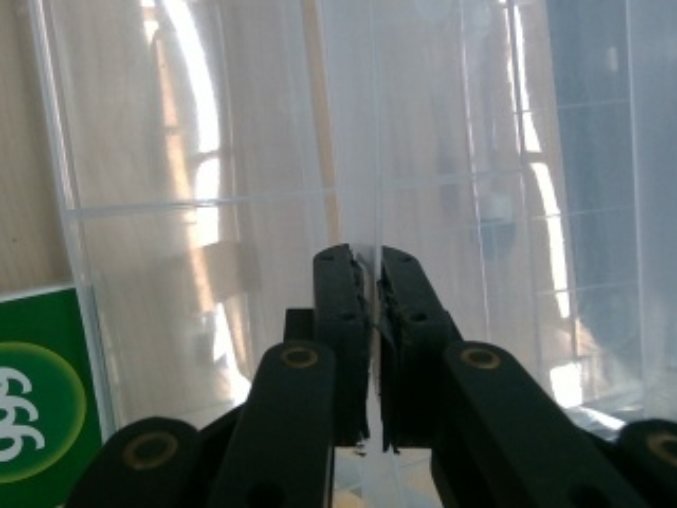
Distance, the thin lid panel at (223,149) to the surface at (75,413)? Straight line: 0.169 meters.
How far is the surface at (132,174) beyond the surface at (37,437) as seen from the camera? The surface at (132,174) is 0.091 meters farther back.
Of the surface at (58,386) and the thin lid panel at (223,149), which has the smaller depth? the surface at (58,386)
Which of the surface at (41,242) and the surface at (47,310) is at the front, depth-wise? I'd say the surface at (47,310).
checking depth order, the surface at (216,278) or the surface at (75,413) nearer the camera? The surface at (75,413) is closest.
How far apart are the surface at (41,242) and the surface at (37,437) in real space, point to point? Around 0.110 meters.
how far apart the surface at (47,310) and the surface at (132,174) Around 0.114 meters, point to point.
